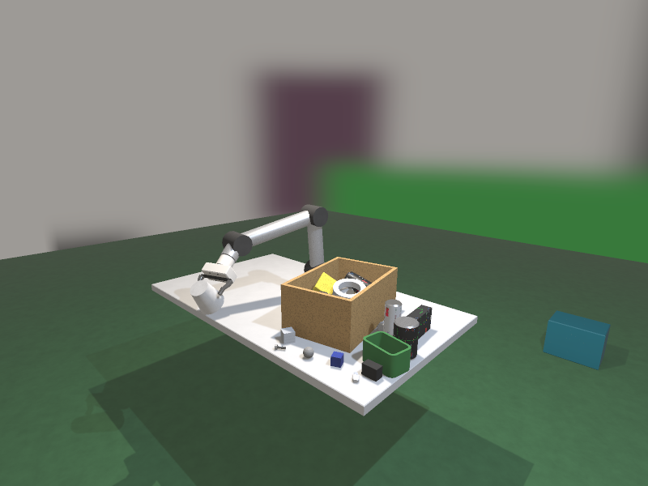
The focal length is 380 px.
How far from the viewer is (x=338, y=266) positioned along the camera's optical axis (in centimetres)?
154.9

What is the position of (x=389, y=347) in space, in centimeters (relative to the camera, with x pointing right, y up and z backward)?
(19.4, -31.3, -113.2)

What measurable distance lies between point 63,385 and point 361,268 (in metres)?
1.694

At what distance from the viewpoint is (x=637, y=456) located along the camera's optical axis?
1559 mm

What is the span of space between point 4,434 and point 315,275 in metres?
1.536

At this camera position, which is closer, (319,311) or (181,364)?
(319,311)

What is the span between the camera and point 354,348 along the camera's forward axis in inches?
46.57

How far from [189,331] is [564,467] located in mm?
2152

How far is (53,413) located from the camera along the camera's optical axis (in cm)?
176.7

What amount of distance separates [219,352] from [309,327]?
4.221 feet

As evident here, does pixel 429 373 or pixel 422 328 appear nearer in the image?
pixel 422 328

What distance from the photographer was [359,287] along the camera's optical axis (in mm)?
1301

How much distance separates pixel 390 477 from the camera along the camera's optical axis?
1.446 m

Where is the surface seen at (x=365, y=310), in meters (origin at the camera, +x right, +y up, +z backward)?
(0.134, -0.217, -1.219)

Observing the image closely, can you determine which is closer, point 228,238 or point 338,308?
point 338,308

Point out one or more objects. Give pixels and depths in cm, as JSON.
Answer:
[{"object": "block", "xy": [372, 370], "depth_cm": 102.2}, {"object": "cube", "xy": [337, 359], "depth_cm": 107.8}]

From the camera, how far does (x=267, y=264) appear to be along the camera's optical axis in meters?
2.006

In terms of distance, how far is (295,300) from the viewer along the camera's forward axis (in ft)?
4.028
